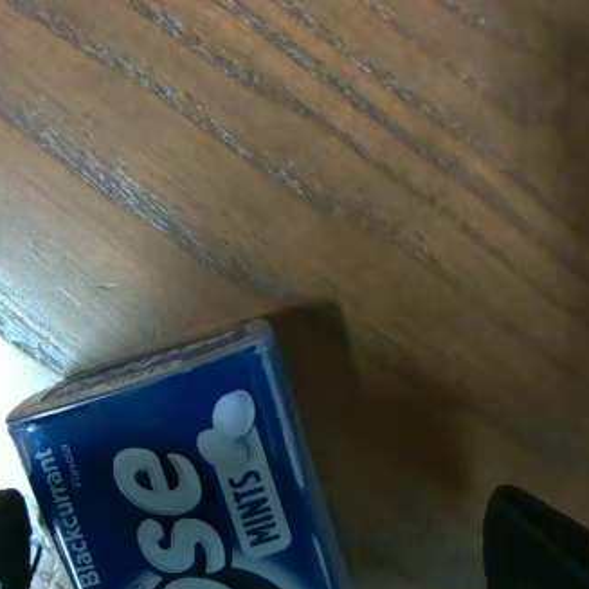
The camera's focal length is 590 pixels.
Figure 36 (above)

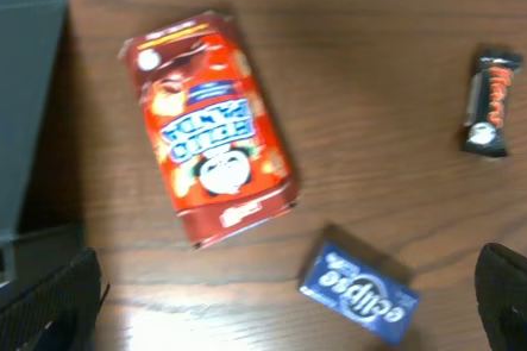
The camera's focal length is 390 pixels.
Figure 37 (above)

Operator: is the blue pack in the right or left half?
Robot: Right
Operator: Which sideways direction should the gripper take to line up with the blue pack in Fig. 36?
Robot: Left
